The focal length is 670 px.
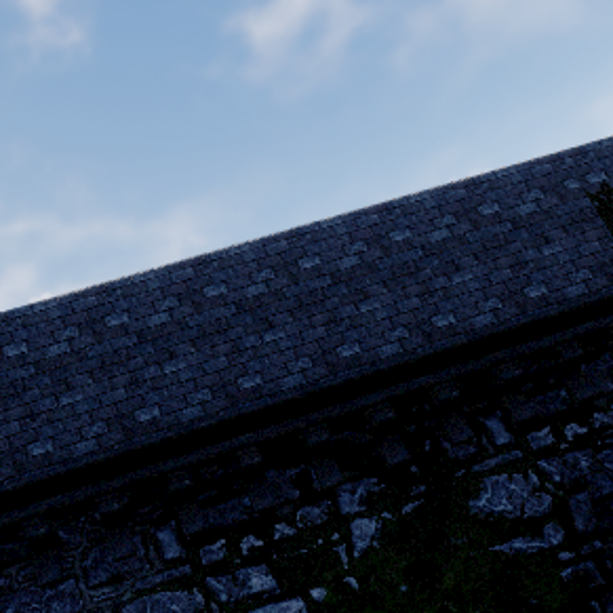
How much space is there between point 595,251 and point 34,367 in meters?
8.57

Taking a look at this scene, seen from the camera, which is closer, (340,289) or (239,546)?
(239,546)

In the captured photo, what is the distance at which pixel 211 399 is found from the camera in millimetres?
9200

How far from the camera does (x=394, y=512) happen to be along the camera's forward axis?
31.1 feet

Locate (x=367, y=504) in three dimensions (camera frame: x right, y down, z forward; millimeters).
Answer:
(793, 2789, 9465)

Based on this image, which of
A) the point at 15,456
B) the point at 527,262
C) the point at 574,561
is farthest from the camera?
the point at 527,262

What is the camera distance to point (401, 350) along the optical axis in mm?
9981

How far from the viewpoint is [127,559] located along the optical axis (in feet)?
28.2

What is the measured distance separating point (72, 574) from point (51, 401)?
233cm

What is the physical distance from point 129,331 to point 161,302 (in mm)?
647

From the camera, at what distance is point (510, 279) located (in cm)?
1077

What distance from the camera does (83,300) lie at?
9.50 metres

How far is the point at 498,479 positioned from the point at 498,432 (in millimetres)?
680

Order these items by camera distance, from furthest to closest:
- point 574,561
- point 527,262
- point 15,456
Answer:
point 527,262 → point 574,561 → point 15,456

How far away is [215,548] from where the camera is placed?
8846 millimetres

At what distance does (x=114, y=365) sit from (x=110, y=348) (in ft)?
0.87

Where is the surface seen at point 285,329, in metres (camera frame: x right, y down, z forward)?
(-0.36, 0.37, 9.83)

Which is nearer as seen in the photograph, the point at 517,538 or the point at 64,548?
the point at 64,548

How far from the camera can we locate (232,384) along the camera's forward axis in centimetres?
935

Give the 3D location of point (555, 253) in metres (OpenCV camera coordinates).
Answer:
(3.66, -0.74, 11.08)

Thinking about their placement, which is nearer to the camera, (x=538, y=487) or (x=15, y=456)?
(x=15, y=456)

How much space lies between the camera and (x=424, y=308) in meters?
10.3

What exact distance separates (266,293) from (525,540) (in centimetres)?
495
